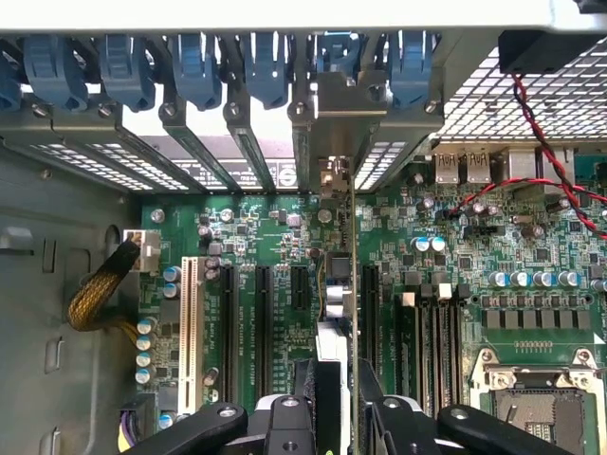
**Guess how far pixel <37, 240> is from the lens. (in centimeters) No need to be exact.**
Roughly 15 centimeters.

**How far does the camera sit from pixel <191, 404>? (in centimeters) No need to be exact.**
Estimated at 20 centimeters.

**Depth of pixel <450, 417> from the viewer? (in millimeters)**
Approximately 98 millimeters.

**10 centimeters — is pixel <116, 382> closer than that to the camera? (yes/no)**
no

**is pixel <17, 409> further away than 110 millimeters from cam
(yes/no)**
yes

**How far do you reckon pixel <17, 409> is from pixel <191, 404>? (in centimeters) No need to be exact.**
About 8 centimeters, straight-line.

